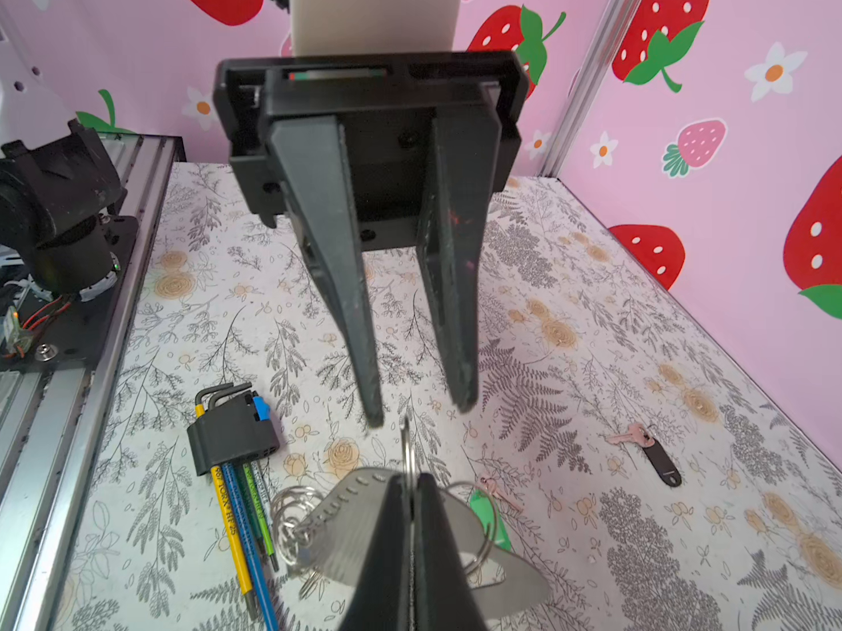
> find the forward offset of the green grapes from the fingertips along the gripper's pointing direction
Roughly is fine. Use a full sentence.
I'd need a view that shows the green grapes, and this one doesn't.
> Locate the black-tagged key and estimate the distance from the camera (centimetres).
(660, 467), 38 cm
